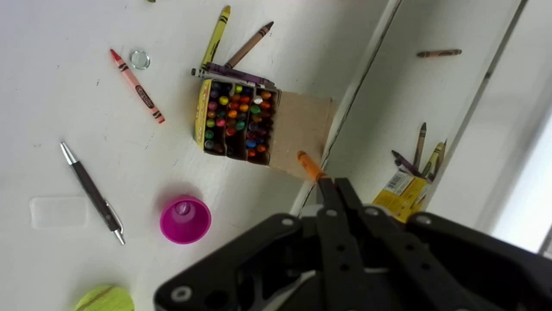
the pink cup breadth ... 59 mm
camera range to the pink cup ... 407 mm
the pink cup near [185, 220] → the pen near [92, 194] length ... 109 mm
